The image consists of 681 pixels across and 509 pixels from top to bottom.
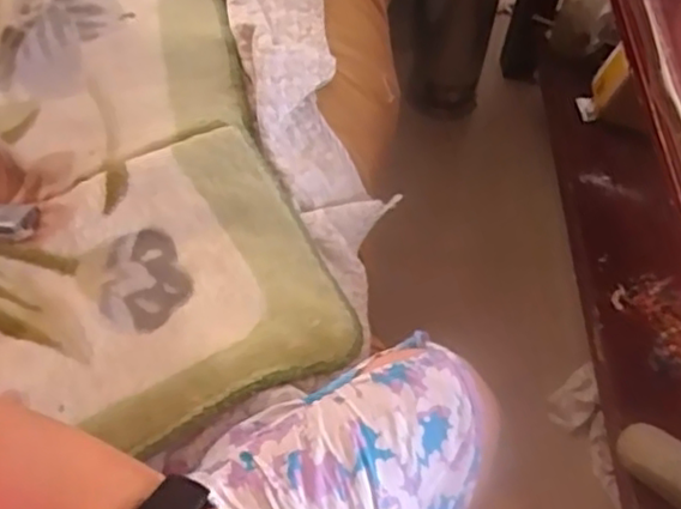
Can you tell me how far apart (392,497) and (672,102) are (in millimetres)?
446

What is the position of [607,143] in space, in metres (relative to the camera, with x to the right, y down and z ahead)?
(0.402, -0.167, 1.151)

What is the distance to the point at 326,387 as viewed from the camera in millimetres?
544

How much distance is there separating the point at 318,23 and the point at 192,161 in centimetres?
22.6

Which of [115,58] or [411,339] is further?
[115,58]

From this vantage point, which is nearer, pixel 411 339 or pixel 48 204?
pixel 411 339

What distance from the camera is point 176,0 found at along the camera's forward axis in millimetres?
766

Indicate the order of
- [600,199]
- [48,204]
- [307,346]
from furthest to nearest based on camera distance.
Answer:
[600,199], [48,204], [307,346]

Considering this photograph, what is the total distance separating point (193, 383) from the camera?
568 mm

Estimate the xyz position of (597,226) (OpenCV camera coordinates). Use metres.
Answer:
(0.352, -0.037, 1.042)

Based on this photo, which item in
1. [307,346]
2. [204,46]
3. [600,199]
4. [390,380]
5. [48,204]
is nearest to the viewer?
[390,380]

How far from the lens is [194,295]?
0.61 meters

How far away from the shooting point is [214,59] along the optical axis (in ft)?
2.39

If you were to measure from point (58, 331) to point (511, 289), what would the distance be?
742 millimetres

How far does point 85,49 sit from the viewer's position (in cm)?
74.9

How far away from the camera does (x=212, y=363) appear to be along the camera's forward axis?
57.6 cm

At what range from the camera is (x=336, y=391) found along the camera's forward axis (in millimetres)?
532

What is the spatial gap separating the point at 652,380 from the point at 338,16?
56.8 centimetres

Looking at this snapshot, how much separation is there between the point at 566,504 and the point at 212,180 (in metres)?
0.61

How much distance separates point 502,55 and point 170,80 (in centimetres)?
85.6

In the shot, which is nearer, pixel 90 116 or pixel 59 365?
pixel 59 365

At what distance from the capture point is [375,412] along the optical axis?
51.6cm

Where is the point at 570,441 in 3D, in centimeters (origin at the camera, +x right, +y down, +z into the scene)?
(29.6, 24.2, 97.2)
